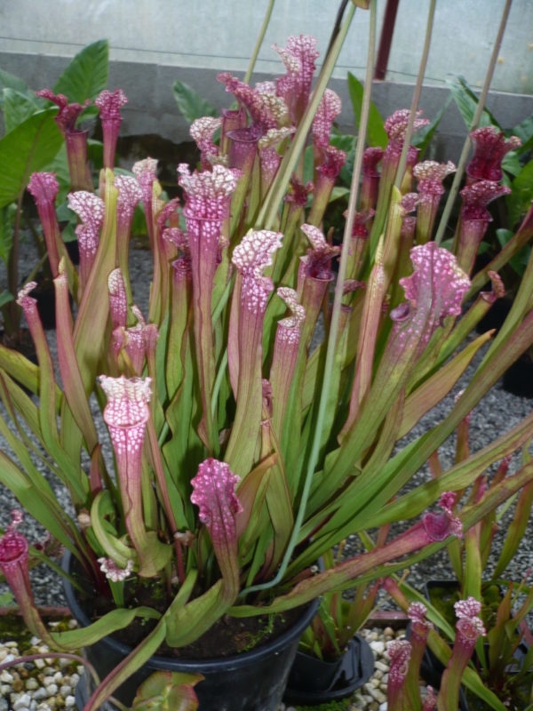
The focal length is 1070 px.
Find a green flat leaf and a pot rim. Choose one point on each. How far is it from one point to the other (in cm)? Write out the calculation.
Green flat leaf: pixel (102, 627), depth ≈ 93.9 cm
Pot rim: pixel (200, 662), depth ≈ 98.1 cm
Difference across the image ≈ 9.3 cm
Depth difference = 98.1 - 93.9 = 4.2 cm
Total distance = √(difference across the image² + depth difference²) = √(9.3² + 4.2²) = 10.2 cm
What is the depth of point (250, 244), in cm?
84.2
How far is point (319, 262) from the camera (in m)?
0.96
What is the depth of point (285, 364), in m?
0.94
